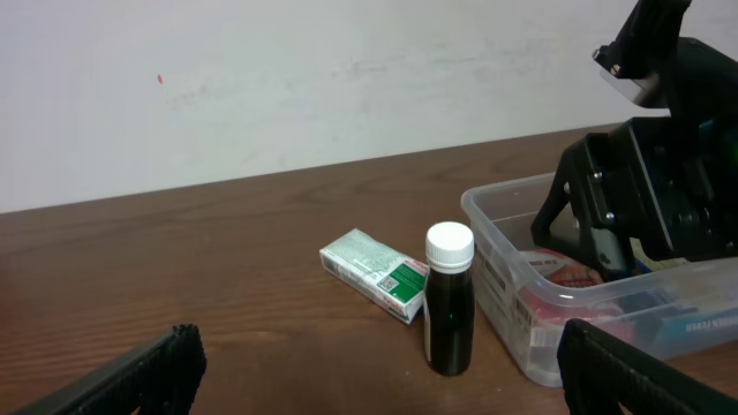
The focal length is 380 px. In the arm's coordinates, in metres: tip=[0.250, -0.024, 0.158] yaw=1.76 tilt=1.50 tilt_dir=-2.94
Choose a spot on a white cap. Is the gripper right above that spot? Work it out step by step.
White cap: pixel (450, 246)
Spot straight below the gripper: below the image
Error right in the image ≈ 0.042 m
Error up in the image ≈ 0.118 m
Image right, in the arm's axes = (cos(yaw), sin(yaw)) = (cos(1.76), sin(1.76)) = (-0.188, 0.982)
Image up, in the arm's axes = (-sin(yaw), cos(yaw)) = (-0.982, -0.188)
Move = error right × image right + error up × image up = 0.042 × (-0.188, 0.982) + 0.118 × (-0.982, -0.188) = (-0.124, 0.019) m
New position = tip + move = (0.250, -0.024) + (-0.124, 0.019) = (0.126, -0.005) m
Length of the move = √((-0.124)² + 0.019²) = 0.125 m
Lined up (within 0.02 m)? 0.125 ≥ 0.02, so no
